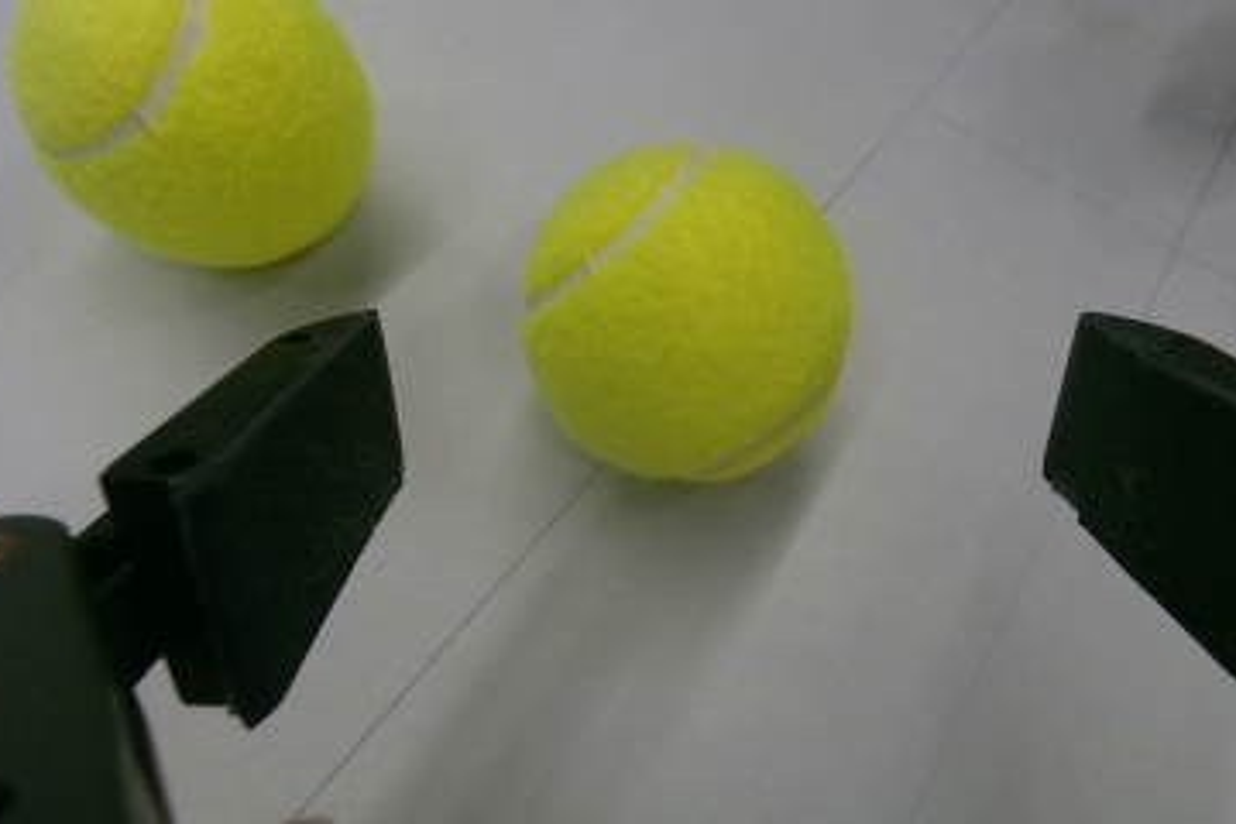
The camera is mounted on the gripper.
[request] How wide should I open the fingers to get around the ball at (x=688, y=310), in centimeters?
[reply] about 5.8 centimeters
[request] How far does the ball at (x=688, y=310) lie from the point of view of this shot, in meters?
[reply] about 0.120 meters
